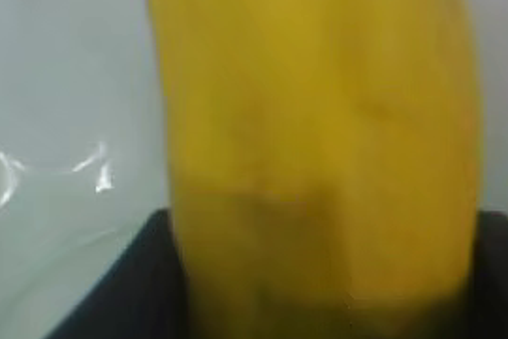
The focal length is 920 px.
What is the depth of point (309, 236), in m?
0.093
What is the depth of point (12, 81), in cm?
18.3
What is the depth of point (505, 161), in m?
0.189
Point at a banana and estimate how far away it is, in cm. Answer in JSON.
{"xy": [307, 8], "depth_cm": 9.3}
